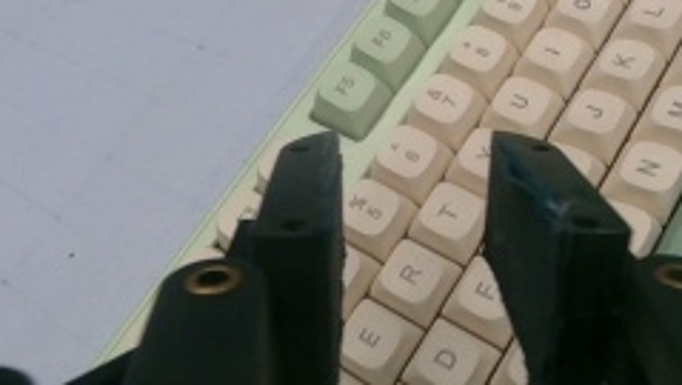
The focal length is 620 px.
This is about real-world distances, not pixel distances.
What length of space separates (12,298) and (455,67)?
0.18 m

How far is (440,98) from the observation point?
0.17 m

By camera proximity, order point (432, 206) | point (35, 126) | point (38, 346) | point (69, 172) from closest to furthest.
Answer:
point (432, 206), point (38, 346), point (69, 172), point (35, 126)

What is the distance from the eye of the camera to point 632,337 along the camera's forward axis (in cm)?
7.5

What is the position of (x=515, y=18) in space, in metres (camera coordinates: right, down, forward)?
(0.051, -0.050, 0.179)

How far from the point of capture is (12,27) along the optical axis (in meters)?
0.32

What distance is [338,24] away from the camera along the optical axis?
25.1 centimetres

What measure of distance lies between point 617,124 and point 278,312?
4.50 inches

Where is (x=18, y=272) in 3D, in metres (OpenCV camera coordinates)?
(-0.120, 0.030, 0.238)

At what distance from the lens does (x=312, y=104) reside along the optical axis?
0.19 metres

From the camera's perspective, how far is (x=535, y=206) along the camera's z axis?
0.09 metres

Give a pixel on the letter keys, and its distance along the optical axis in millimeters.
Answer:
(637, 69), 162 millimeters

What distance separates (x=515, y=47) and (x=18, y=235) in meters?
0.20

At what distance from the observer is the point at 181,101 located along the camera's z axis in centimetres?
25.6

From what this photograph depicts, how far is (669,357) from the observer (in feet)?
0.21

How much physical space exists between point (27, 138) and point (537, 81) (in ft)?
0.70

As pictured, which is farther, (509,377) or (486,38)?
(486,38)
